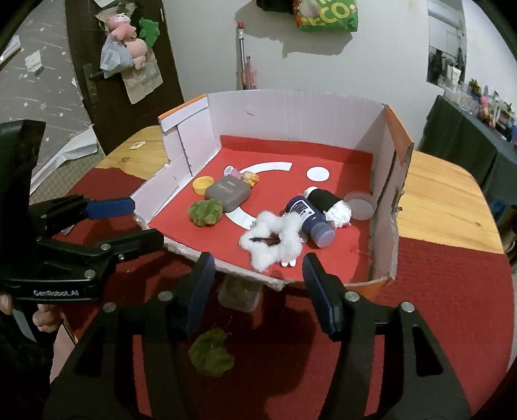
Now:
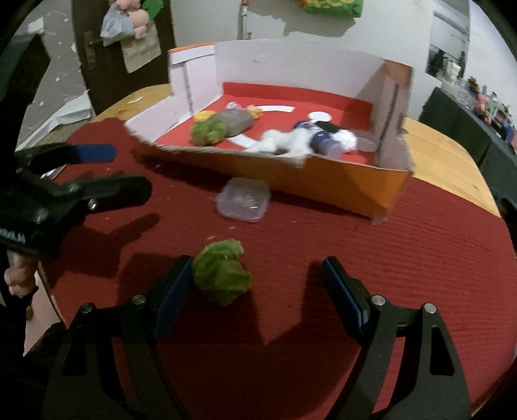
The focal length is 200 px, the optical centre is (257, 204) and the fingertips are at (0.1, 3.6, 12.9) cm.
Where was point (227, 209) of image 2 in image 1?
[225, 302]
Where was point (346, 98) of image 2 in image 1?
[345, 149]
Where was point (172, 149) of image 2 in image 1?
[172, 249]
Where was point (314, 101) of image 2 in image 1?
[313, 155]
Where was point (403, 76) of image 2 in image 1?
[401, 145]
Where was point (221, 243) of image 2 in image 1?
[209, 335]
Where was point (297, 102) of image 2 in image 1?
[295, 156]
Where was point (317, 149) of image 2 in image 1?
[309, 234]
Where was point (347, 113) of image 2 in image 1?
[346, 166]
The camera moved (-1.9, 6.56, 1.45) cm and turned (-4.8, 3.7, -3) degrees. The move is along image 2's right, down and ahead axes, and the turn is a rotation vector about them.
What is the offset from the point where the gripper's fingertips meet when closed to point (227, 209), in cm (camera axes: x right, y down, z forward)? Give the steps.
Match in image 1: (225, 302)
Lens distortion: too large to triangulate
Depth ≈ 14.6 cm
Right of the camera = (x − centre x) × depth ÷ focal length = (227 − 257) × 14.6 ÷ 200 = -2.2 cm
Down from the camera = (y − centre y) × depth ÷ focal length = (209 − 204) × 14.6 ÷ 200 = 0.4 cm
Offset = (right, down, depth) − fingertips = (-2.2, 0.4, 14.6) − (0.1, 3.6, 12.9) = (-2.3, -3.2, 1.7) cm
Would the fingertips close on that exact spot? no
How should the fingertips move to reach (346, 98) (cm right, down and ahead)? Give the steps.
Match in image 1: (345, 149)
Lens distortion: too large to triangulate
Depth ≈ 24.9 cm
Right of the camera ≈ 13.5 cm
Down from the camera ≈ -16.2 cm
Offset = (right, down, depth) − fingertips = (13.5, -16.2, 24.9) − (0.1, 3.6, 12.9) = (13.4, -19.8, 12.0) cm
Would the fingertips close on that exact spot? no
